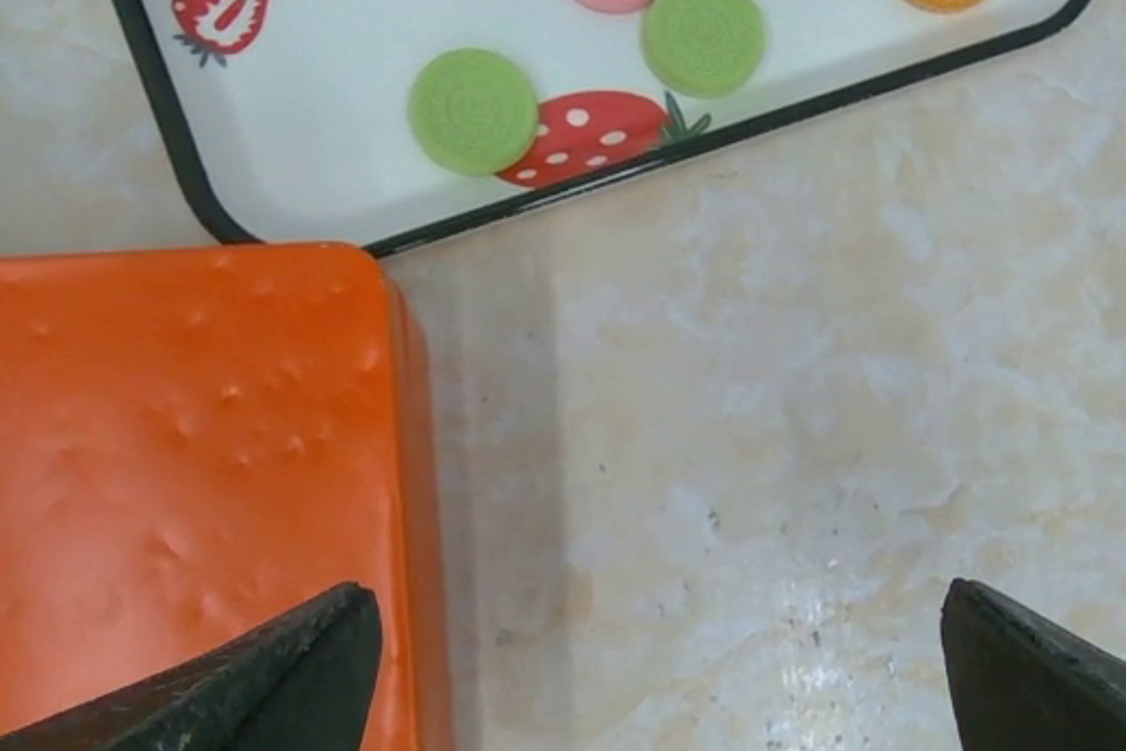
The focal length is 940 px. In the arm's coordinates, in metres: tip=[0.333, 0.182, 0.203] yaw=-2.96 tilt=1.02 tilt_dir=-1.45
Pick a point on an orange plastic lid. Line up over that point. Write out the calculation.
Orange plastic lid: pixel (100, 443)
Spot straight below the gripper: (614, 607)
Gap right in the picture ~ -0.140 m
Gap up in the picture ~ 0.041 m
Picture right, in the arm's axes = (cos(yaw), sin(yaw)) = (cos(-2.96), sin(-2.96)) = (-0.984, -0.181)
Picture up, in the arm's axes = (-sin(yaw), cos(yaw)) = (0.181, -0.984)
Move = gap right * picture right + gap up * picture up = -0.140 * (-0.984, -0.181) + 0.041 * (0.181, -0.984) = (0.145, -0.015) m
Target = tip + move = (0.333, 0.182) + (0.145, -0.015) = (0.478, 0.167) m
Distance to move = sqrt(0.145**2 + (-0.015)**2) = 0.146 m
Lined up before moving (within 0.02 m)? 0.146 >= 0.02, so no
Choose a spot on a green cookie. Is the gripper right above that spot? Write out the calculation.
Green cookie: pixel (471, 92)
Spot straight below the gripper: (614, 607)
Gap right in the picture ~ -0.055 m
Gap up in the picture ~ 0.182 m
Picture right, in the arm's axes = (cos(yaw), sin(yaw)) = (cos(-2.96), sin(-2.96)) = (-0.984, -0.181)
Picture up, in the arm's axes = (-sin(yaw), cos(yaw)) = (0.181, -0.984)
Move = gap right * picture right + gap up * picture up = -0.055 * (-0.984, -0.181) + 0.182 * (0.181, -0.984) = (0.087, -0.169) m
Target = tip + move = (0.333, 0.182) + (0.087, -0.169) = (0.420, 0.013) m
Distance to move = sqrt(0.087**2 + (-0.169)**2) = 0.190 m
Lined up (within 0.02 m)? 0.190 >= 0.02, so no
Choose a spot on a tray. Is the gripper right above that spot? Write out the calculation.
Tray: pixel (280, 92)
Spot straight below the gripper: (614, 607)
Gap right in the picture ~ -0.122 m
Gap up in the picture ~ 0.179 m
Picture right, in the arm's axes = (cos(yaw), sin(yaw)) = (cos(-2.96), sin(-2.96)) = (-0.984, -0.181)
Picture up, in the arm's axes = (-sin(yaw), cos(yaw)) = (0.181, -0.984)
Move = gap right * picture right + gap up * picture up = -0.122 * (-0.984, -0.181) + 0.179 * (0.181, -0.984) = (0.152, -0.154) m
Target = tip + move = (0.333, 0.182) + (0.152, -0.154) = (0.485, 0.028) m
Distance to move = sqrt(0.152**2 + (-0.154)**2) = 0.216 m
Lined up (within 0.02 m)? 0.216 >= 0.02, so no
